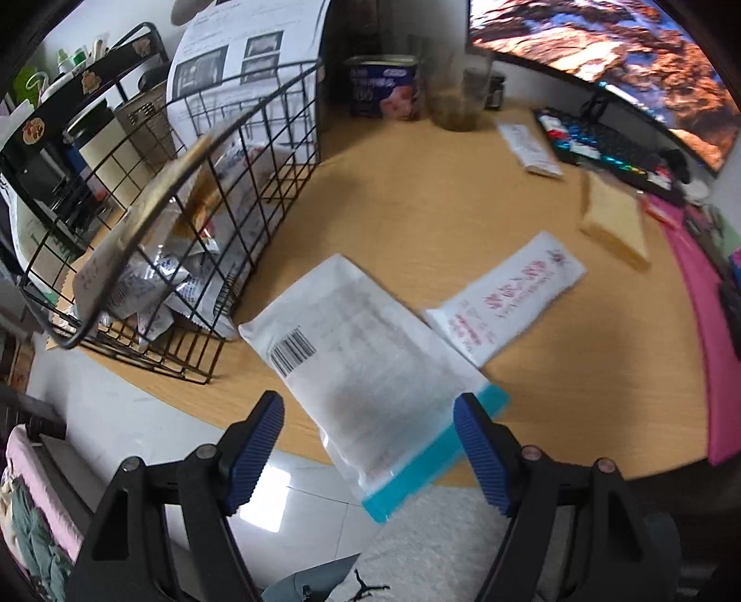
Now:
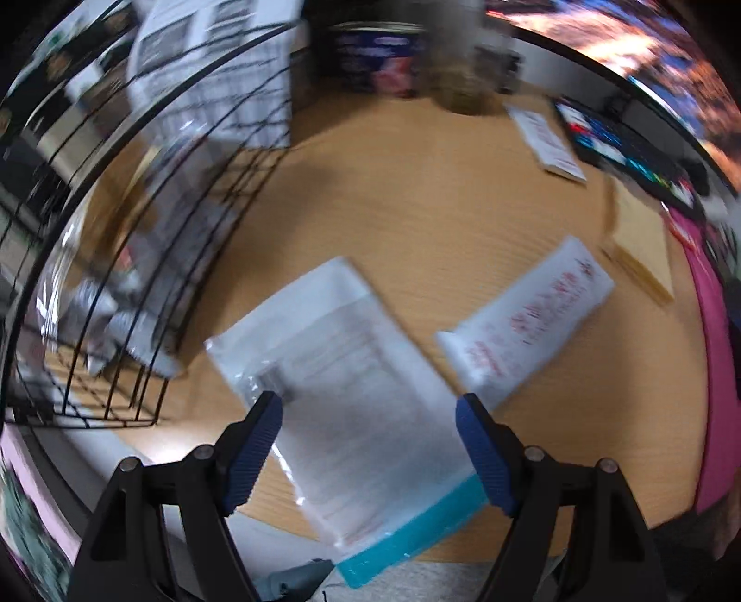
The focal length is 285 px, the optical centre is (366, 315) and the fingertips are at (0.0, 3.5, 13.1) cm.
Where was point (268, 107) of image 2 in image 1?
[304, 129]
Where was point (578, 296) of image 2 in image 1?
[547, 278]
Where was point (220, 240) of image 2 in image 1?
[271, 230]
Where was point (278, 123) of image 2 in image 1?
[310, 143]
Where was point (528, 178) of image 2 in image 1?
[512, 179]
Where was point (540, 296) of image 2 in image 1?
[512, 279]
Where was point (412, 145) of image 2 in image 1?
[416, 160]
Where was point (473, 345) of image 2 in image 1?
[454, 318]
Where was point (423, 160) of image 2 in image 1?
[424, 170]
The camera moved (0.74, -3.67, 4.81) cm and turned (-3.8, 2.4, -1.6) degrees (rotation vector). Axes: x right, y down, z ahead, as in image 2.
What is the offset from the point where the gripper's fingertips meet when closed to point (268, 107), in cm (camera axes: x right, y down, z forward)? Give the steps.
Match in image 1: (304, 129)
Lens distortion: too large to triangulate
Estimated depth ≈ 18.4 cm
Right of the camera ≈ -8.4 cm
Down from the camera ≈ -17.8 cm
Offset = (right, down, depth) - fingertips = (-8.4, -17.8, 18.4) - (0.0, 3.5, 13.1) = (-8.4, -21.3, 5.3) cm
Between the fingers? no
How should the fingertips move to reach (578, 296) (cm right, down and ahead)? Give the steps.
Match in image 1: (547, 278)
Lens distortion: too large to triangulate
Estimated depth ≈ 14.8 cm
Right of the camera ≈ 13.8 cm
Down from the camera ≈ -1.3 cm
Offset = (right, down, depth) - fingertips = (13.8, -1.3, 14.8) - (0.0, 3.5, 13.1) = (13.8, -4.8, 1.7) cm
Between the fingers? no
